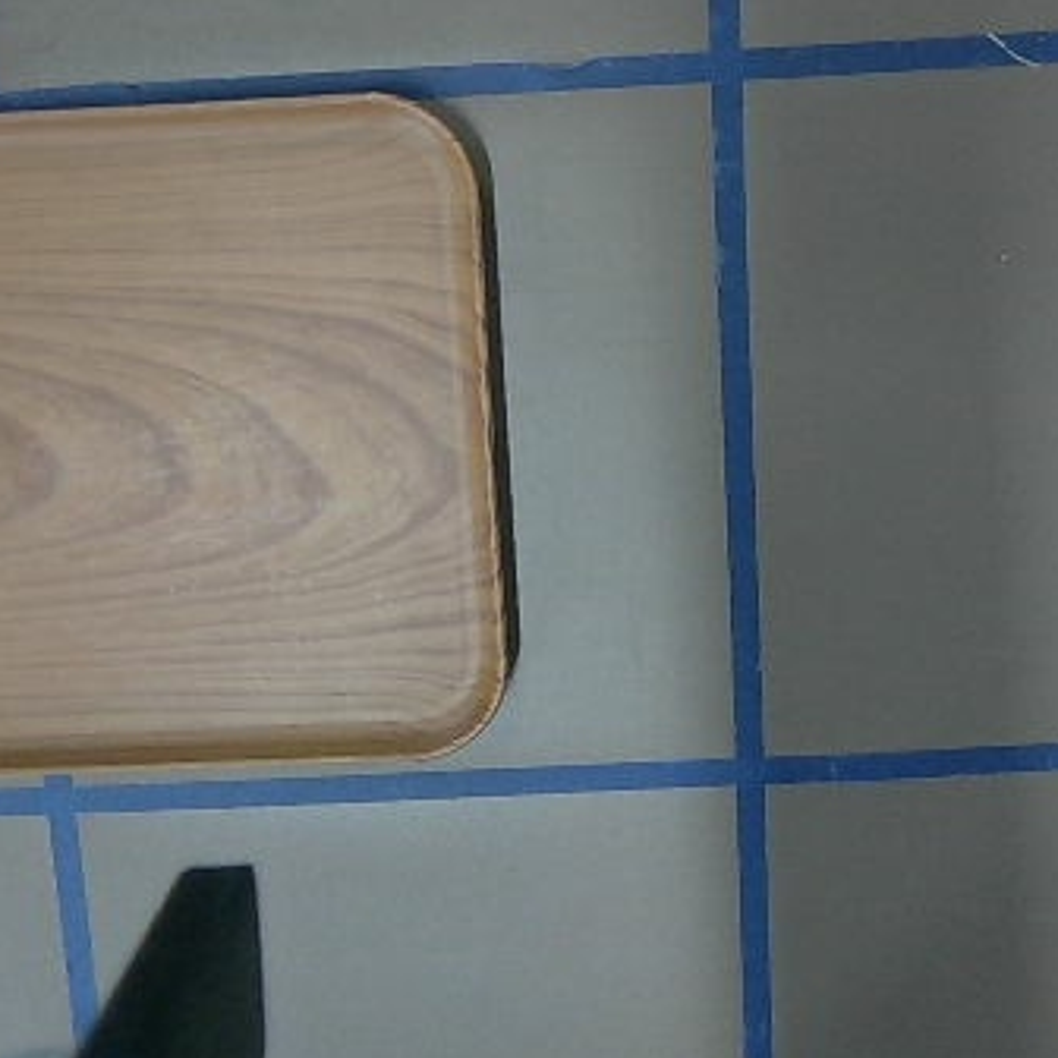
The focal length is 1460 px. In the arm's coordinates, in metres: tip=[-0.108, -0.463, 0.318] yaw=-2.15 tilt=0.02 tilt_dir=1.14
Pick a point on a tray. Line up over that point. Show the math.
Tray: at (23, 432)
Going straight down, the gripper lands at: (642, 431)
Error right in the picture ≈ -0.209 m
Error up in the picture ≈ 0.005 m
Picture right, in the arm's axes = (cos(yaw), sin(yaw)) = (cos(-2.15), sin(-2.15)) = (-0.547, -0.837)
Picture up, in the arm's axes = (-sin(yaw), cos(yaw)) = (0.837, -0.547)
Move = error right · picture right + error up · picture up = -0.209 · (-0.547, -0.837) + 0.005 · (0.837, -0.547) = (0.119, 0.172) m
Target = tip + move = (-0.108, -0.463) + (0.119, 0.172) = (0.011, -0.291) m
Length of the move = √(0.119² + 0.172²) = 0.209 m
Lined up already (within 0.02 m)? 0.209 ≥ 0.02, so no
